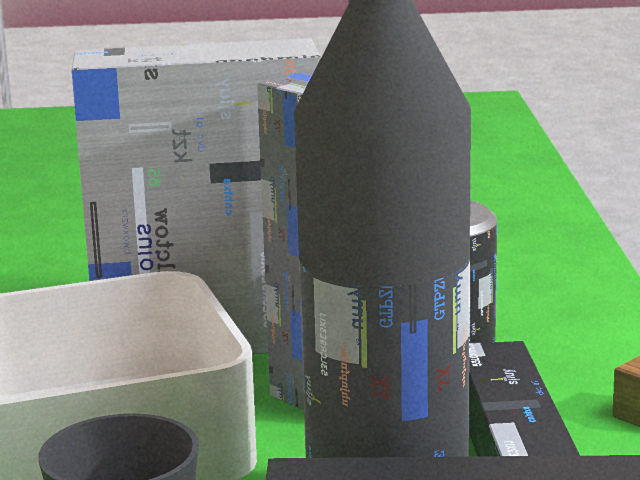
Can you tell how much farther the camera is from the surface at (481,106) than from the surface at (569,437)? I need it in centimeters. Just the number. 82.1
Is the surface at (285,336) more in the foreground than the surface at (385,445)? no
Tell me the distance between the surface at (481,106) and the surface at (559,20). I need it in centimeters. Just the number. 351.1
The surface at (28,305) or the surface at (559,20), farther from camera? surface at (559,20)
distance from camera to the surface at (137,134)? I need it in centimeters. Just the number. 97.9
